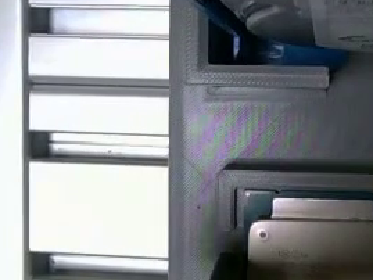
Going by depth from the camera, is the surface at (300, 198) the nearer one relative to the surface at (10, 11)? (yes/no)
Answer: yes
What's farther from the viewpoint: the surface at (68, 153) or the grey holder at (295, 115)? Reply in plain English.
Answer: Out of the surface at (68, 153) and the grey holder at (295, 115), the one further from the camera is the surface at (68, 153).
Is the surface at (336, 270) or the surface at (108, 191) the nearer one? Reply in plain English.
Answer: Of the surface at (336, 270) and the surface at (108, 191), the shallower in depth is the surface at (336, 270).
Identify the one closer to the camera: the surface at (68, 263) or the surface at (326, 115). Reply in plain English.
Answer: Of the surface at (68, 263) and the surface at (326, 115), the one in front from the camera's view is the surface at (326, 115).
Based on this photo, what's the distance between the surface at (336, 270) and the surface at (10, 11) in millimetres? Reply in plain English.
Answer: The surface at (336, 270) and the surface at (10, 11) sit about 128 mm from each other.
